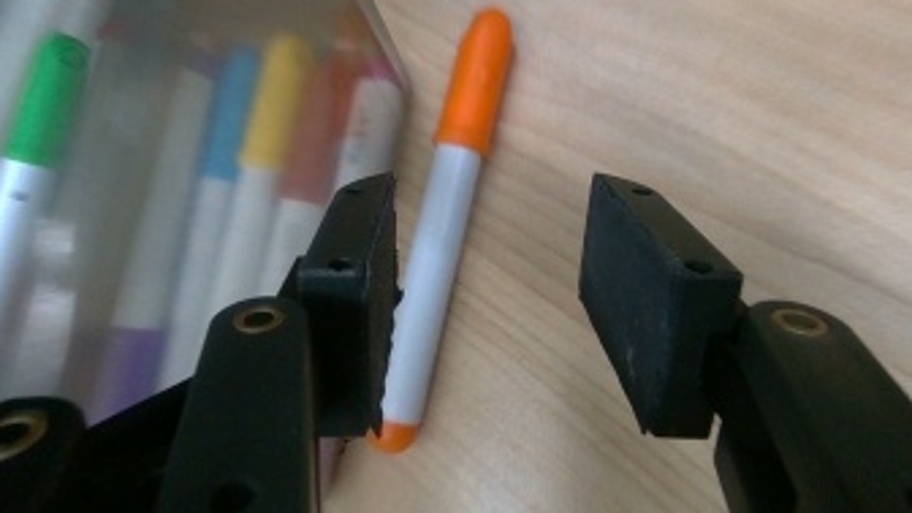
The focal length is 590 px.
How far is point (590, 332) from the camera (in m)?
0.17
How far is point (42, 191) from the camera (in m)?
0.20
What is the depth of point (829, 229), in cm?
15.8
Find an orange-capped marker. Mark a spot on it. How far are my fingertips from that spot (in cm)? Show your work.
Where the fingertips would meet: pixel (480, 232), depth ≈ 11.2 cm
Orange-capped marker: pixel (449, 226), depth ≈ 17.3 cm
Ahead = object depth − fingertip depth = 17.3 − 11.2 = 6.1 cm
Right of the fingertips ≈ -0.4 cm
Down from the fingertips ≈ 0.2 cm
Total distance = √(ahead² + right² + down²) = √(6.1² + (-0.4)² + 0.2²) = 6.1 cm
